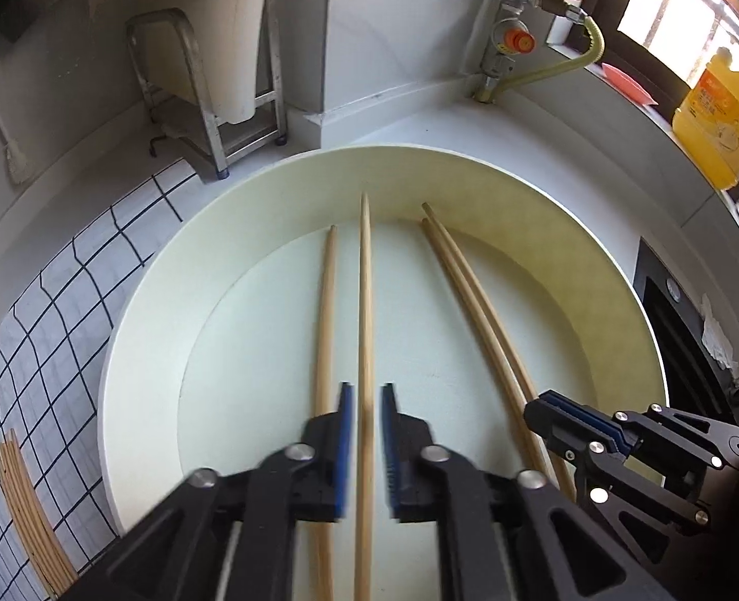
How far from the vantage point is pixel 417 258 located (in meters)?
0.201

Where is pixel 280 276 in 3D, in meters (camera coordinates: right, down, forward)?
(-0.053, -0.015, 0.184)

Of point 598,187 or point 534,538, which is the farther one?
point 598,187

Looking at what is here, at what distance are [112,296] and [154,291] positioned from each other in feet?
0.415

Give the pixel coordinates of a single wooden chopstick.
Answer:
(364,329)

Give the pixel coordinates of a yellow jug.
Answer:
[726, 118]

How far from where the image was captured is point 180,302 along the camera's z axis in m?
0.140

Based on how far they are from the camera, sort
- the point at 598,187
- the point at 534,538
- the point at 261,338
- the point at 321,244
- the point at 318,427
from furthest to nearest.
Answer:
the point at 598,187, the point at 321,244, the point at 261,338, the point at 318,427, the point at 534,538

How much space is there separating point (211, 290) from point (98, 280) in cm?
14.0

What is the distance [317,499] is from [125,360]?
10.2 cm

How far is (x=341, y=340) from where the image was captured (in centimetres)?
17.0

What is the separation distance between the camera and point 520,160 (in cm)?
32.3

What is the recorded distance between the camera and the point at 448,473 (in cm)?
6.9

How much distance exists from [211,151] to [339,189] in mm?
139

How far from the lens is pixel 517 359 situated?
168mm

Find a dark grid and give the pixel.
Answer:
(44, 329)

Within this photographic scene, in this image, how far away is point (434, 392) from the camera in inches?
6.42

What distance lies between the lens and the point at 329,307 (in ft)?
0.576

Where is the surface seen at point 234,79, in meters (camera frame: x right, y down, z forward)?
(-0.090, -0.149, 0.159)

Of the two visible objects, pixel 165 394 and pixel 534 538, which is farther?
pixel 165 394
